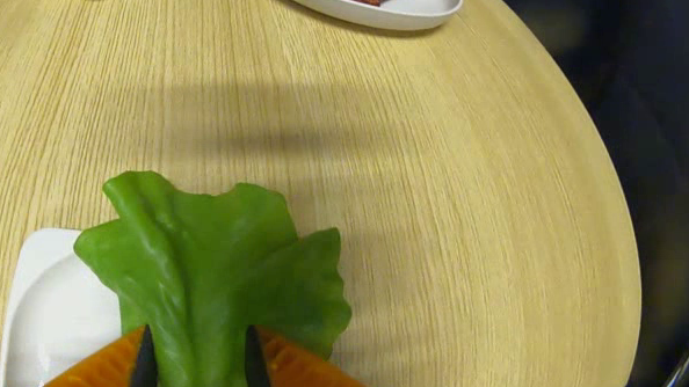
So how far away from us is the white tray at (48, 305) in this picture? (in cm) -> 11.9
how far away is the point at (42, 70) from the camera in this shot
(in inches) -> 6.9
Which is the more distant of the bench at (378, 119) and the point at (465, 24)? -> point at (465, 24)
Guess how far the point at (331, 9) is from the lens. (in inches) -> 9.3
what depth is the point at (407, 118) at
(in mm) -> 235
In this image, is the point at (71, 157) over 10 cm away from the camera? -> yes
